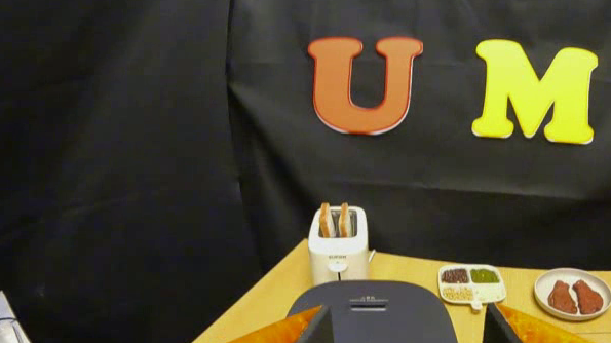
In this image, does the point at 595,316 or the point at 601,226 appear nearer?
the point at 595,316

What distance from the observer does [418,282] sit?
26.86 inches

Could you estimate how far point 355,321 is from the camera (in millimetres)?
363

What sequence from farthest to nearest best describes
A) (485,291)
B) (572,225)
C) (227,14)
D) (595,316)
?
(227,14), (572,225), (485,291), (595,316)

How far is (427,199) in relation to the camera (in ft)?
2.728

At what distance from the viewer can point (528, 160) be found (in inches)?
27.44

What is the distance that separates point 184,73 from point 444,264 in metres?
0.915

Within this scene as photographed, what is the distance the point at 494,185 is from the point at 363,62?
0.524 m

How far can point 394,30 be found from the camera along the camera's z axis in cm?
78.8

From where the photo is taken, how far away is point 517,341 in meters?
0.087

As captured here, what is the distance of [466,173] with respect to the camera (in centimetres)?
77.5

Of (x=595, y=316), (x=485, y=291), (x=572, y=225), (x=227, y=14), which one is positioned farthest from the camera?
(x=227, y=14)

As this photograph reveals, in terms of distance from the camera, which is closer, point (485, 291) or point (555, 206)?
point (485, 291)

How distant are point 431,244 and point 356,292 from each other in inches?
20.23

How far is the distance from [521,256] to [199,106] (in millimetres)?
1049

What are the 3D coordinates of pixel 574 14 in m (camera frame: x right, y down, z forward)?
(0.650, -0.488, 0.543)

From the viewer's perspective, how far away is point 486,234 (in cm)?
77.9

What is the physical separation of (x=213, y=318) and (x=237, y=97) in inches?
31.80

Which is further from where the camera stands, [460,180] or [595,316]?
[460,180]

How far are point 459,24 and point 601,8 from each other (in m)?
0.420

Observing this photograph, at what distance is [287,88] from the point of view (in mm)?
937

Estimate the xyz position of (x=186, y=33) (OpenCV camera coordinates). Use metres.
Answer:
(-0.379, -0.428, 0.831)

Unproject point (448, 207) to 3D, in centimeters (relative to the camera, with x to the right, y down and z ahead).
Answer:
(37.8, 11.4, 81.1)
